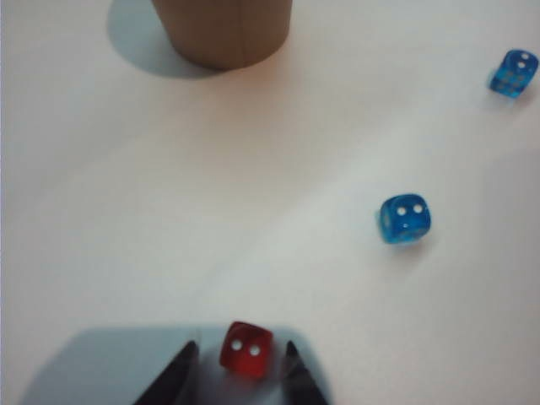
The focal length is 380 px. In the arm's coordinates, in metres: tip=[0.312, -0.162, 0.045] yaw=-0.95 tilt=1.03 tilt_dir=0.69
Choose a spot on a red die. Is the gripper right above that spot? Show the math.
Red die: pixel (247, 348)
Where the gripper would land: (240, 357)
Error right in the image ≈ 0.002 m
Error up in the image ≈ 0.002 m
Image right, in the arm's axes = (cos(yaw), sin(yaw)) = (cos(-0.95), sin(-0.95)) = (0.582, -0.813)
Image up, in the arm's axes = (-sin(yaw), cos(yaw)) = (0.813, 0.582)
Move = error right × image right + error up × image up = 0.002 × (0.582, -0.813) + 0.002 × (0.813, 0.582) = (0.003, 0.000) m
New position = tip + move = (0.312, -0.162) + (0.003, 0.000) = (0.315, -0.162) m
Length of the move = √(0.003² + 0.000²) = 0.003 m
Lined up (within 0.02 m)? 0.003 < 0.02, so yes
